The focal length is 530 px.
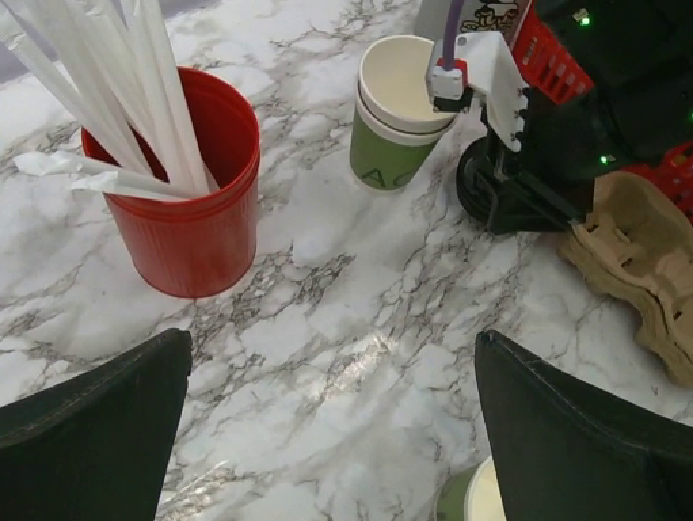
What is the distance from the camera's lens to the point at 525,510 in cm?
10.8

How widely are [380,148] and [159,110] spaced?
17.8cm

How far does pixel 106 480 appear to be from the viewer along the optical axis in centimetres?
9.9

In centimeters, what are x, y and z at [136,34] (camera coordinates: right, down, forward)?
(-12.6, -13.5, 32.1)

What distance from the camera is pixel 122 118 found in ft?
1.110

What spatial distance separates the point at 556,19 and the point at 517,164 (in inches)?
3.74

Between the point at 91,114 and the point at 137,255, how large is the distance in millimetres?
113

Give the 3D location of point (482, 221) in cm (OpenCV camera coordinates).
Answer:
(13.3, -3.8, 52.1)

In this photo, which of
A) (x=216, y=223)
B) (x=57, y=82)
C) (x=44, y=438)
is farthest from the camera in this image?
(x=216, y=223)

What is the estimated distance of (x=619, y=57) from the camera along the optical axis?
0.285 meters

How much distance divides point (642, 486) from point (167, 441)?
107 mm

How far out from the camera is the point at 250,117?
0.349 metres

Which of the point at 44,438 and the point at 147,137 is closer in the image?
the point at 44,438

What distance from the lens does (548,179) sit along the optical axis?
1.193 feet

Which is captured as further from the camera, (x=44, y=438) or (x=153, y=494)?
(x=153, y=494)

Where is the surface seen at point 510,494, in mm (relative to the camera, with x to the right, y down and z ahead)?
(37, 53, 117)

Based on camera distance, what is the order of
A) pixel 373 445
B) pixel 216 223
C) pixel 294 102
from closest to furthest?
pixel 216 223 < pixel 373 445 < pixel 294 102

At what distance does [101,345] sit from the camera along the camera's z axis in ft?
1.364

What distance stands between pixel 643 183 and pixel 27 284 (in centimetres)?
54.3

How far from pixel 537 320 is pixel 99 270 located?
1.271ft

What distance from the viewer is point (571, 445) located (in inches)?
3.36

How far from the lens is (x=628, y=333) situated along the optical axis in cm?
49.8

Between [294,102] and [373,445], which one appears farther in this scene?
[294,102]
